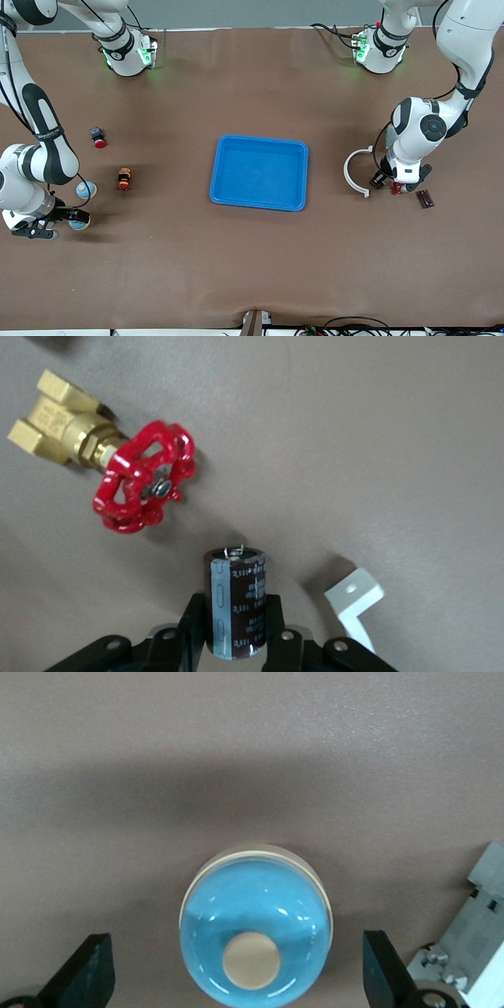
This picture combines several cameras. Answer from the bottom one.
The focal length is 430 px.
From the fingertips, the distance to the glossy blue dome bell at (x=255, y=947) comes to 2.1 centimeters.
